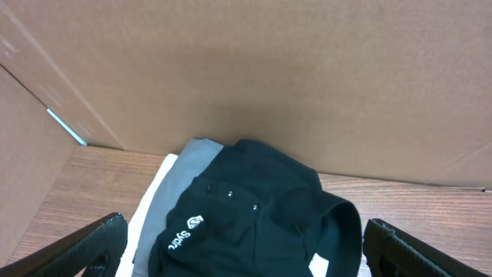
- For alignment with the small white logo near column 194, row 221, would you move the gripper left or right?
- Left
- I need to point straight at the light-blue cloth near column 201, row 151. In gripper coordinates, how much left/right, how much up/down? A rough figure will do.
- Left 8 centimeters, down 14 centimeters
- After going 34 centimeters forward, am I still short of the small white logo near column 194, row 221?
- No
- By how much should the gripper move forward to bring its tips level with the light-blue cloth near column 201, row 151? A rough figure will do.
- 32 centimeters
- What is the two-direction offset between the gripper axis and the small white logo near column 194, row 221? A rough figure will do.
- Left 7 centimeters, down 17 centimeters
